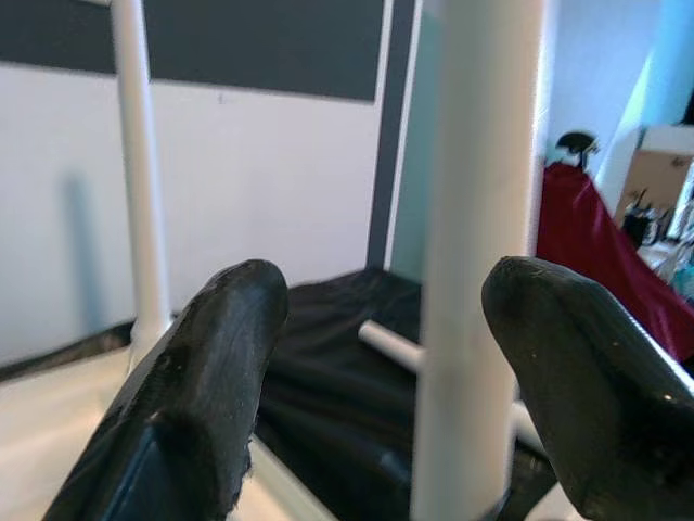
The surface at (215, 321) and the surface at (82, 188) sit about 571 mm from each other.
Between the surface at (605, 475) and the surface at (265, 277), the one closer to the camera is the surface at (605, 475).
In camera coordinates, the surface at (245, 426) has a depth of 73 mm.
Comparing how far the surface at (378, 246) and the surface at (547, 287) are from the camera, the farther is the surface at (378, 246).
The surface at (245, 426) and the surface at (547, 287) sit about 58 mm from each other.
